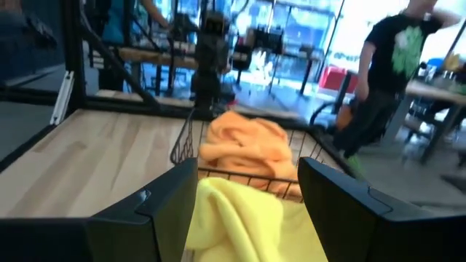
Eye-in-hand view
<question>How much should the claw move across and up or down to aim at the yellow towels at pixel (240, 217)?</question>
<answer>left: 3 mm / down: 97 mm</answer>
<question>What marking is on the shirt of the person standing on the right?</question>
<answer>a light green graphic</answer>
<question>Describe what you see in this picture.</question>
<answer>Your dark gripper fingers are around a yellow cloth in front of a wire basket holding an orange cloth on a wooden surface, with a person in a dark shirt and a blurry, cluttered room with large windows behind.</answer>
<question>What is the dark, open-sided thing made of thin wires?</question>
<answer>a wire basket</answer>
